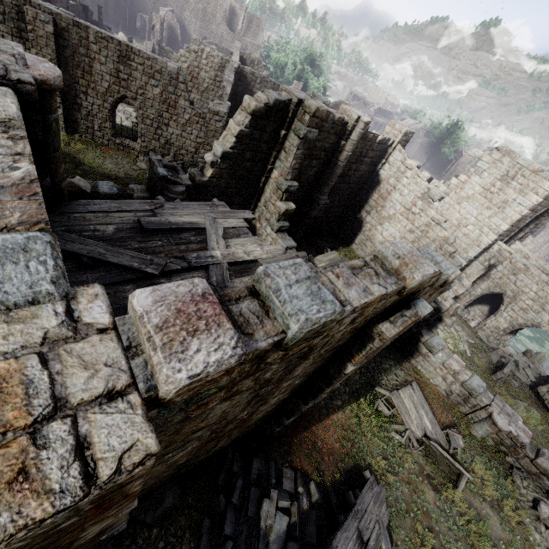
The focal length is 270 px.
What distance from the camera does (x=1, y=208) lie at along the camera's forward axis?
2.17m

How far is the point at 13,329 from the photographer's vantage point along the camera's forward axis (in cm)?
164

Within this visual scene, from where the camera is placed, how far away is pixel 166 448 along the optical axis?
10.8ft

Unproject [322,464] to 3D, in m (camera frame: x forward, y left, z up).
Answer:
(8.94, -1.58, -6.19)

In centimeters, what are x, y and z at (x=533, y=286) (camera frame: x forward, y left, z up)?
(1762, -1666, -74)

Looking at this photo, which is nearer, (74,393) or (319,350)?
(74,393)

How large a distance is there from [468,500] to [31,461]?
13766 mm

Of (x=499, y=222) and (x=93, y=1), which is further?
(x=93, y=1)

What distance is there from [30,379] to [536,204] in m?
23.2

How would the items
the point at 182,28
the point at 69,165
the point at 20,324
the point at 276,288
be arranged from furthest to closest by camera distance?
the point at 182,28 → the point at 69,165 → the point at 276,288 → the point at 20,324

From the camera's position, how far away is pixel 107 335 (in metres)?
1.82

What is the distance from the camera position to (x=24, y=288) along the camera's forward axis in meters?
1.76

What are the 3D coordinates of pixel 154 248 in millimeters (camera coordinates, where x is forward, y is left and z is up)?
(5141, 2241, 490)

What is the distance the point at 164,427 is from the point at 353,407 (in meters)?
10.2

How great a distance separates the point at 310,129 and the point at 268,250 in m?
8.00

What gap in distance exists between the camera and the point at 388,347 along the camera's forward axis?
14.4 metres

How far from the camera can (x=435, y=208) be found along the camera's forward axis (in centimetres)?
1662

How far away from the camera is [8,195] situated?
7.48 feet

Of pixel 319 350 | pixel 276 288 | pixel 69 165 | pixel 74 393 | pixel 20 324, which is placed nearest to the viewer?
pixel 74 393

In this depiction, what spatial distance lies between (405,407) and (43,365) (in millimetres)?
12515

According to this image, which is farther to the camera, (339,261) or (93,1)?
(93,1)

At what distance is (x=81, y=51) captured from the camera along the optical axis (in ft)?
52.7

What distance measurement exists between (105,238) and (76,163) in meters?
16.1
